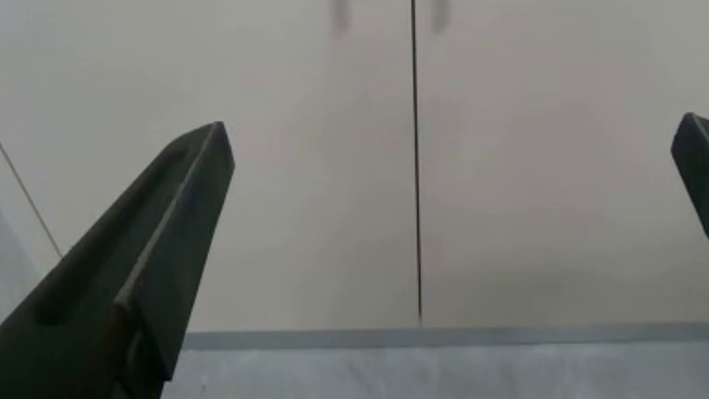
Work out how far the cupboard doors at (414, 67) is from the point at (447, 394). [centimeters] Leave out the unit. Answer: 45.2
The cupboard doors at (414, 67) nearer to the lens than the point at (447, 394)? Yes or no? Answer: Yes.
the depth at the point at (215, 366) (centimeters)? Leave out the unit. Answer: 81.4
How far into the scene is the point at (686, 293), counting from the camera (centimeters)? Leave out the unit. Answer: 62.3
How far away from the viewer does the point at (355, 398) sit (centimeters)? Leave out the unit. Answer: 76.2
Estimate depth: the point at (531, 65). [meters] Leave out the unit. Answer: 0.457
